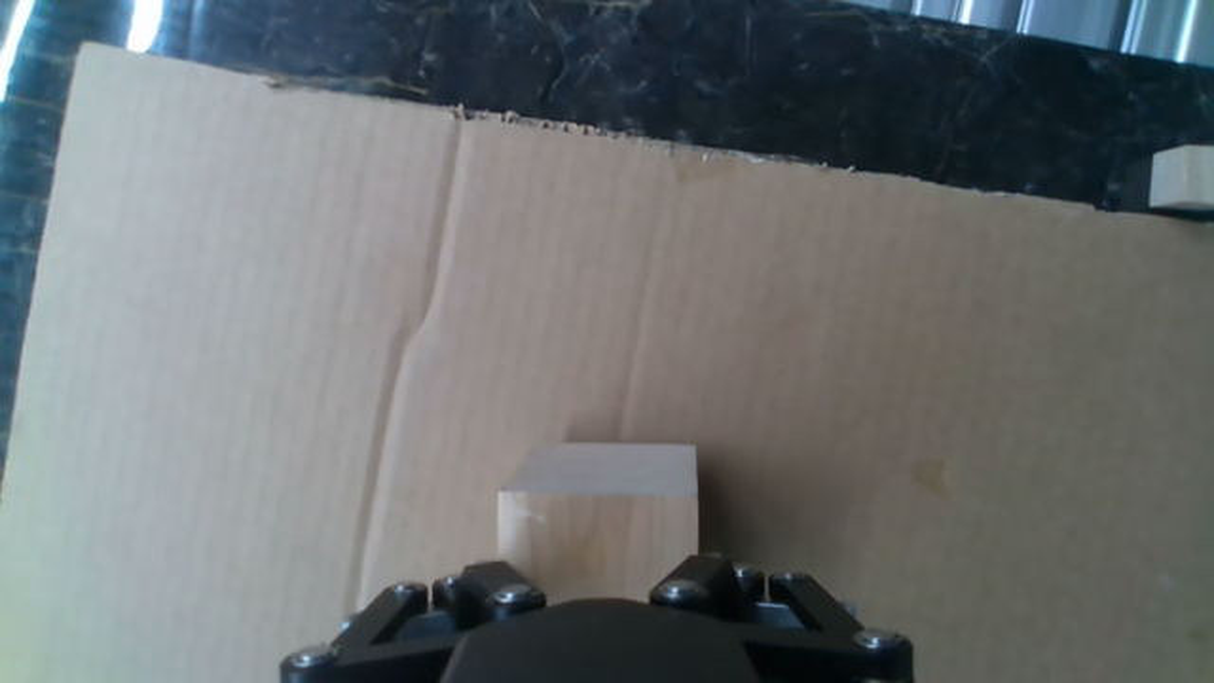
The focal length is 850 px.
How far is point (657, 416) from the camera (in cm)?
31.4
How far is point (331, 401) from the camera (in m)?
0.32
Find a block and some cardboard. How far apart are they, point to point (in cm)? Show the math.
Block: pixel (600, 499), depth ≈ 19.5 cm
Cardboard: pixel (376, 293), depth ≈ 31.8 cm
Difference across the image ≈ 10.0 cm
Depth difference = 31.8 - 19.5 = 12.3 cm
Distance = sqrt(difference across the image^2 + depth difference^2) = sqrt(10.0^2 + 12.3^2) = 15.9 cm
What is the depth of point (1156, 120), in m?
0.31
